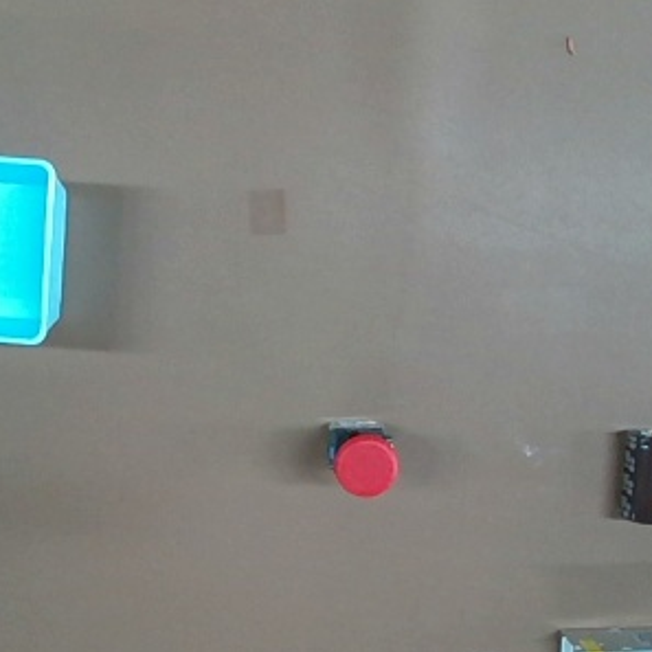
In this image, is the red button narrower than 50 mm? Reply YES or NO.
YES

